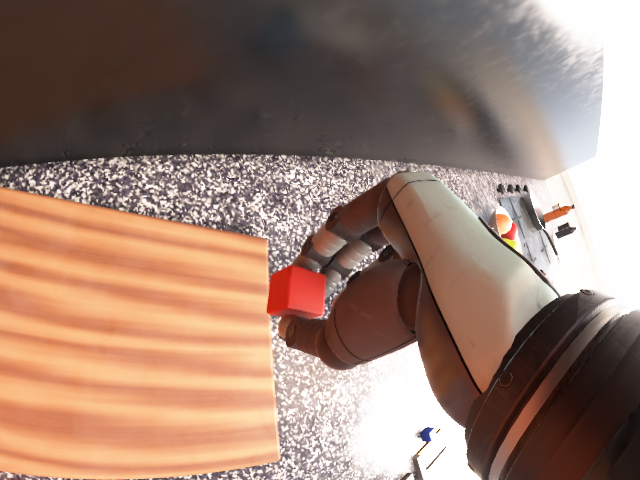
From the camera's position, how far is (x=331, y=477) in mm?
447

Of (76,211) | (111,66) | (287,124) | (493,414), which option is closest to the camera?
(493,414)

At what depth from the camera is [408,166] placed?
0.923 m

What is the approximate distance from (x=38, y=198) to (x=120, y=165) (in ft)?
0.442

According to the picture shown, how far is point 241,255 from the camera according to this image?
473mm

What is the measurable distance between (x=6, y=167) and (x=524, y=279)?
0.532m

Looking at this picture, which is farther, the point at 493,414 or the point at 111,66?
the point at 111,66

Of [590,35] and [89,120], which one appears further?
[590,35]

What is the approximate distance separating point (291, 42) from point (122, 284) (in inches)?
13.68

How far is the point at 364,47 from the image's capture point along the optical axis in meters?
0.375

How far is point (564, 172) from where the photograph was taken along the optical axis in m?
2.898

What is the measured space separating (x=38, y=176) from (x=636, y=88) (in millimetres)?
2820

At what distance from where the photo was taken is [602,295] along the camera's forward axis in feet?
0.191

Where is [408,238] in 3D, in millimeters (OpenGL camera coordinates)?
(29, 1, -107)

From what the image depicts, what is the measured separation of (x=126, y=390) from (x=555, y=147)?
191.7cm

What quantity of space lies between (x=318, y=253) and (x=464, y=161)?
110.7 cm

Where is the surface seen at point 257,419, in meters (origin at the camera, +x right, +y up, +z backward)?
(-0.084, -0.242, -0.398)

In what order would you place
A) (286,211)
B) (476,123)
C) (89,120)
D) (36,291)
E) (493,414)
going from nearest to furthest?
1. (493,414)
2. (36,291)
3. (89,120)
4. (286,211)
5. (476,123)

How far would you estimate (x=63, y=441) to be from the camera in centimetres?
24.0

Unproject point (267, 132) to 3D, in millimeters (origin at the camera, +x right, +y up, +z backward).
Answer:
(-85, 175, -517)

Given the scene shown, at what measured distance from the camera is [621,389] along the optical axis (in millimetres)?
34

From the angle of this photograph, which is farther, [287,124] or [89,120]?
[287,124]

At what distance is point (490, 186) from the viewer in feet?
4.587
